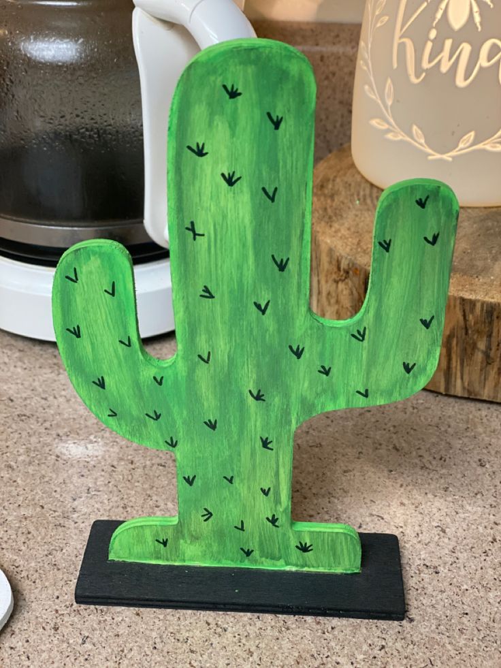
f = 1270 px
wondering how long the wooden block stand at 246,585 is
Around 15.6cm
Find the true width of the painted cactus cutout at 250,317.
Around 17.2cm
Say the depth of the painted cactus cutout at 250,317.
Around 56.0cm
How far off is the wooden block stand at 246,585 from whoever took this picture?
Around 61.7cm
